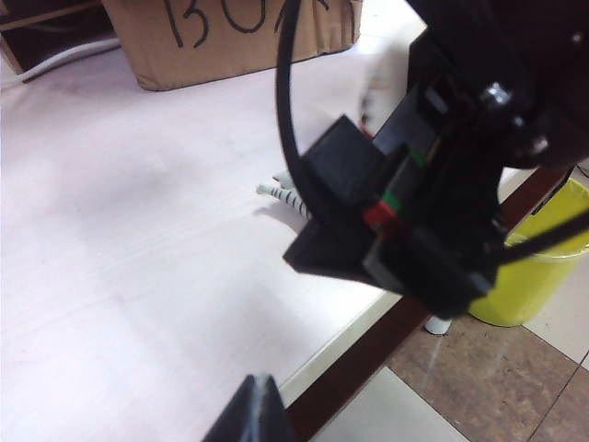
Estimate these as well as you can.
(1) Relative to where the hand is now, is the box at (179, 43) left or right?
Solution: Left
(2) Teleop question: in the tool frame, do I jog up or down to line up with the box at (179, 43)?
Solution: Up
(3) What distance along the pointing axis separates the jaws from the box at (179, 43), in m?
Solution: Approximately 0.269 metres
